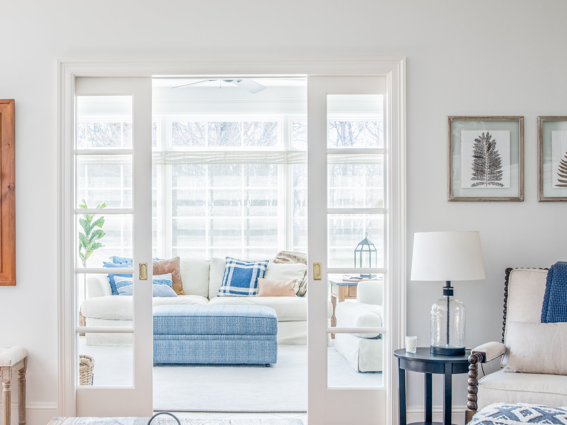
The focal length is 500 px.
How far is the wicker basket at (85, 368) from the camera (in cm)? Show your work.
Edges: (86, 355), (86, 385)
Real size ≈ 18.4 cm
Apparent size = 385 - 355 = 30 px
Depth = focal length · real size / apparent size = 500 · 18.4 / 30 = 306.7 cm
